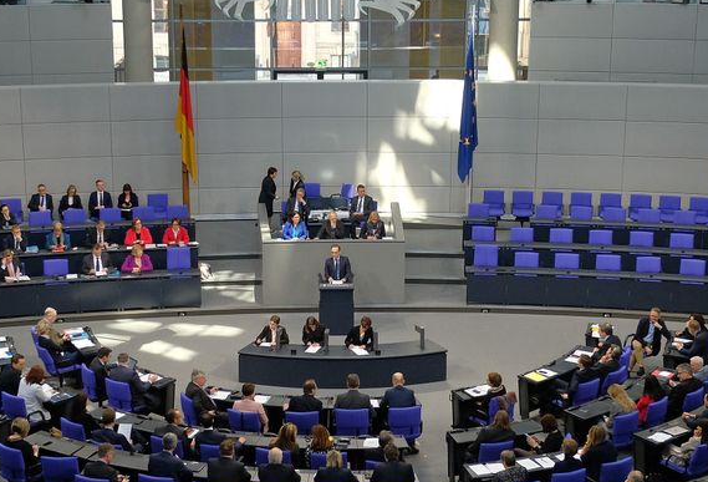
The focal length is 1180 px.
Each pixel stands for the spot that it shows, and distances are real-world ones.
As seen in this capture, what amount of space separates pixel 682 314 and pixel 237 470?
985 centimetres

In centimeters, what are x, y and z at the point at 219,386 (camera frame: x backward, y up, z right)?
(-1497, -186, -172)

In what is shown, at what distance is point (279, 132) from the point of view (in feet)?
73.8

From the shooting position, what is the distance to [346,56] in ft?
82.5

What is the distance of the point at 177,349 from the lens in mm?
17077

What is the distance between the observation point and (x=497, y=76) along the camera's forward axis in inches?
914

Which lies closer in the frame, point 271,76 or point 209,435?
point 209,435

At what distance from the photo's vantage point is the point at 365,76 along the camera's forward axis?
986 inches

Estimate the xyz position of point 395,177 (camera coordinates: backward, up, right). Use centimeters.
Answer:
(-2269, 122, 78)

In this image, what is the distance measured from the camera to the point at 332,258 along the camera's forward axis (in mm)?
17593

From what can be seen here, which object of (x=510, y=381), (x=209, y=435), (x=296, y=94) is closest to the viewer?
(x=209, y=435)

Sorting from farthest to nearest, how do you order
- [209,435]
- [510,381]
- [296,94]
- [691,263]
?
1. [296,94]
2. [691,263]
3. [510,381]
4. [209,435]

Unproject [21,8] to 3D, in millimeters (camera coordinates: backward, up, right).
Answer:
(-23331, 4654, -6649)

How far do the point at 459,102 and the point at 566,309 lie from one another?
5165 millimetres

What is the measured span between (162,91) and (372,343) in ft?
28.8

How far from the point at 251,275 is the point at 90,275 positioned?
2.92 metres

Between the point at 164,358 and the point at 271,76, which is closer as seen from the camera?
the point at 164,358

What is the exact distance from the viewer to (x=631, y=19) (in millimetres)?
24021

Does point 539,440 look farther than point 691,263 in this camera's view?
No

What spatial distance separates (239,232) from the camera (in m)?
21.6

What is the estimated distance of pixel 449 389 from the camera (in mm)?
15683

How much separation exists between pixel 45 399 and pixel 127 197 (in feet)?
26.1

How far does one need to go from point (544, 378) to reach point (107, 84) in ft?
37.9
